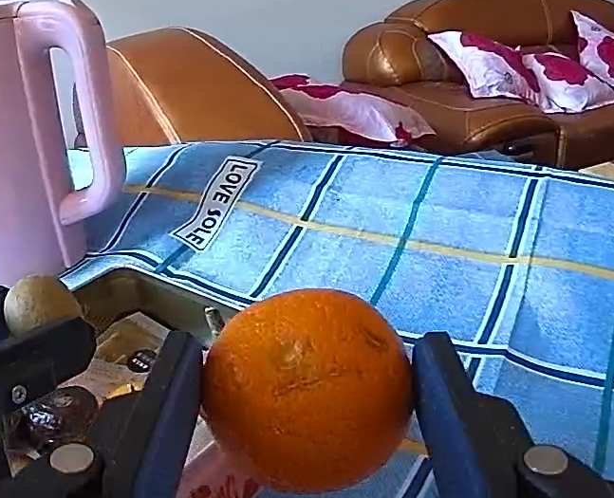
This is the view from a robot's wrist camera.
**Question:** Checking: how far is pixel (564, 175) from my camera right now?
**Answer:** 394 millimeters

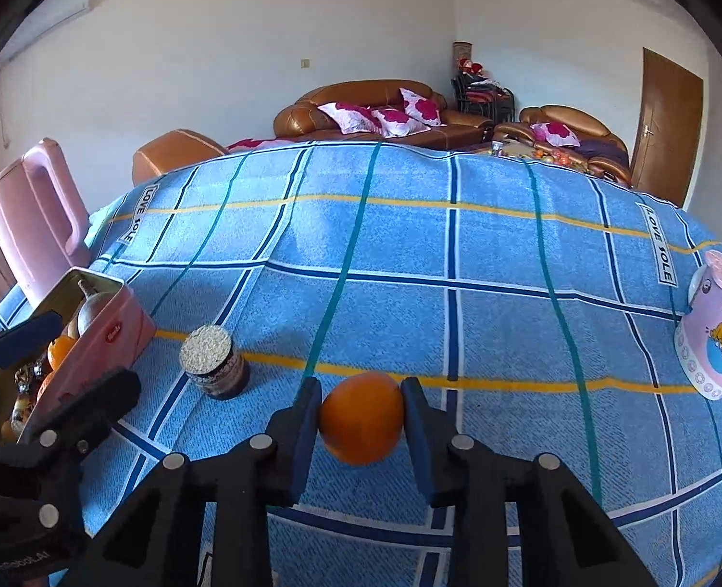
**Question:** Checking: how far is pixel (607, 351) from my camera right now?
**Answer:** 141 millimeters

